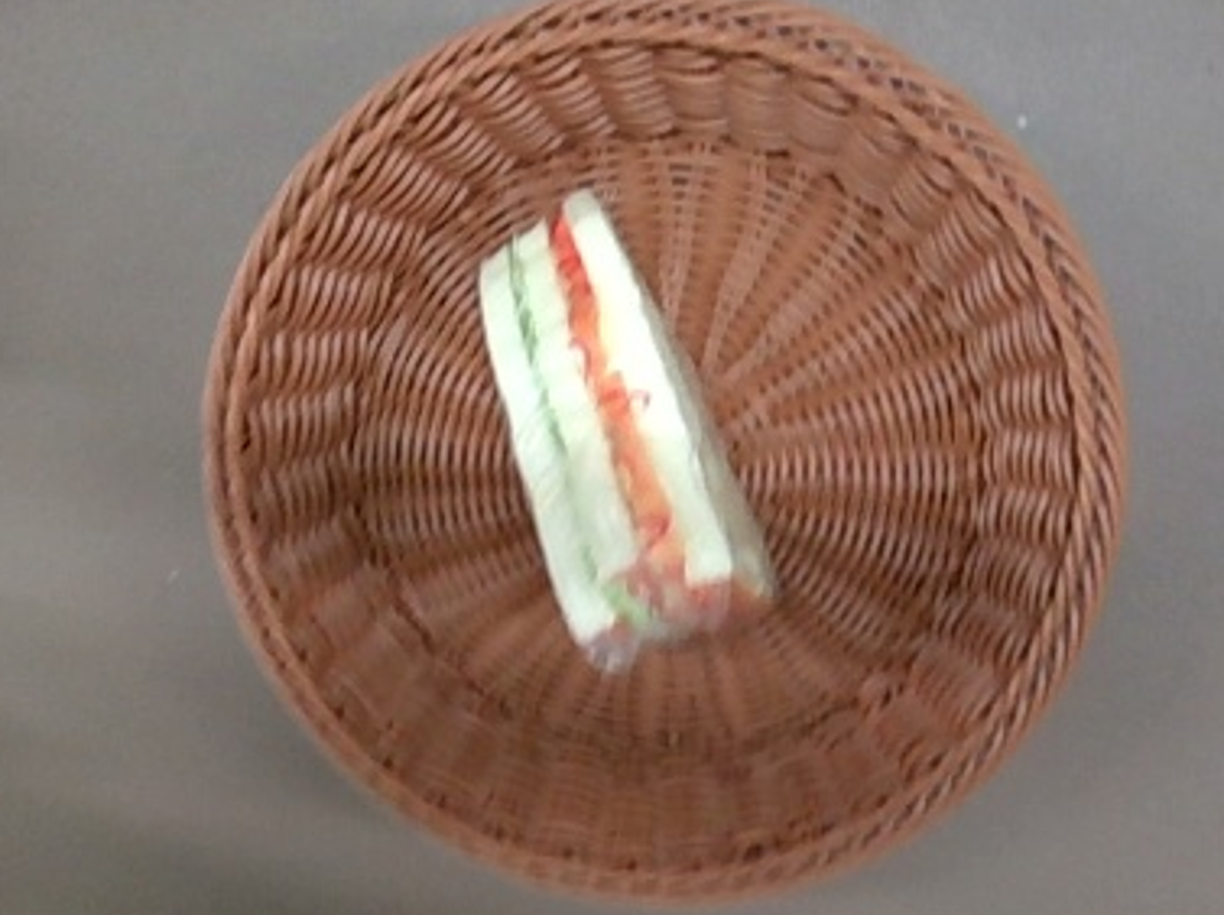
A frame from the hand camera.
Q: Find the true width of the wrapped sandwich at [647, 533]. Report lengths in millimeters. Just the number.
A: 56
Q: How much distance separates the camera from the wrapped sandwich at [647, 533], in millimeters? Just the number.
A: 334
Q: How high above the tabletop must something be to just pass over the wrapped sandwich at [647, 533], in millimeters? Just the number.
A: 132
